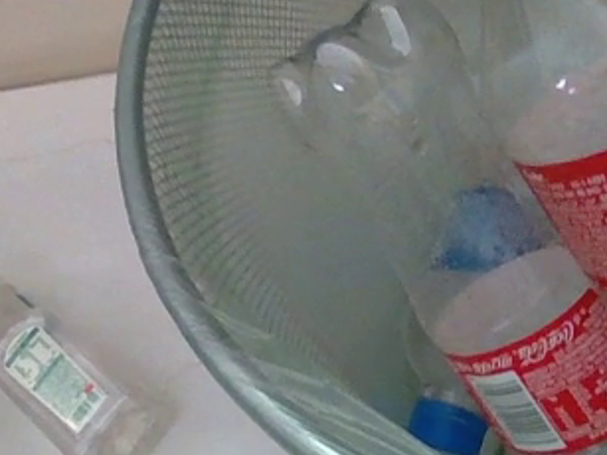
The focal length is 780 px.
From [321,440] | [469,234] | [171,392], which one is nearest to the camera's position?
[321,440]

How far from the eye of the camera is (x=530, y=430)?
0.869 ft

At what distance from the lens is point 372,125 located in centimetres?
25.1

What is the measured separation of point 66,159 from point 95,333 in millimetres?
150

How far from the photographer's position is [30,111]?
606mm

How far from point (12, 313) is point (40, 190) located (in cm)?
12.7

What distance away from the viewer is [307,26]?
0.251m

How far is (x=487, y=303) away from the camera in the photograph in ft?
0.844

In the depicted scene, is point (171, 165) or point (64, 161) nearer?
point (171, 165)

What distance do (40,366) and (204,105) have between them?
27.1cm

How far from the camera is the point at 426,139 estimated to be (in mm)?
255

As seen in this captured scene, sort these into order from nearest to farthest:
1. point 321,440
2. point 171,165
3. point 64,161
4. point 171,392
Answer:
point 321,440 < point 171,165 < point 171,392 < point 64,161

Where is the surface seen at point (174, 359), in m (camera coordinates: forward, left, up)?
(0.471, 0.079, -0.081)

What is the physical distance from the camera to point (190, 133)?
0.674 feet

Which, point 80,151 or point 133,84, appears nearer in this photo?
point 133,84

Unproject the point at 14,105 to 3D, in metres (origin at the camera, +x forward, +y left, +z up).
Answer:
(0.615, 0.238, 0.101)

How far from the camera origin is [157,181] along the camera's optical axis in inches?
7.32

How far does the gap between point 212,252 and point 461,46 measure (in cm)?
12.3

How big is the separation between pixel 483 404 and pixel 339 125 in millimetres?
107

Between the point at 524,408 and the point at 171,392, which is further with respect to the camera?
the point at 171,392

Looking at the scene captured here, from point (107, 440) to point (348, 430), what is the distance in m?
0.308

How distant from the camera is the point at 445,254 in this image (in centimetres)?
26.3

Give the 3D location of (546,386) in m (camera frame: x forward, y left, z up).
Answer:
(0.257, -0.075, -0.050)
